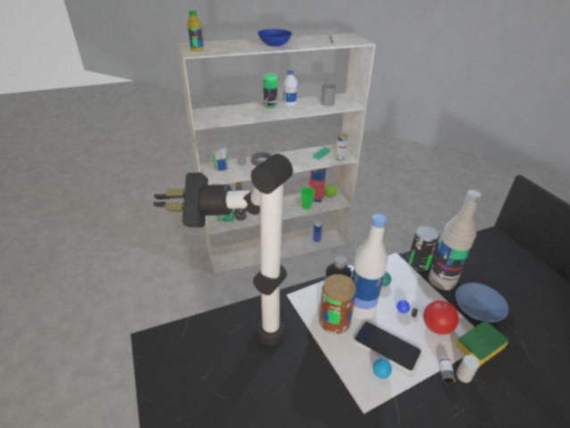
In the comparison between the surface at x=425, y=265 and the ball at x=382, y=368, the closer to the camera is the ball at x=382, y=368.
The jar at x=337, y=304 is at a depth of 885 mm.
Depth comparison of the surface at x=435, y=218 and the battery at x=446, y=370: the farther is the surface at x=435, y=218.
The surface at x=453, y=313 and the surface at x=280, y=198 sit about 543 mm from each other.
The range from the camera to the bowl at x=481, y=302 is 1037 mm.
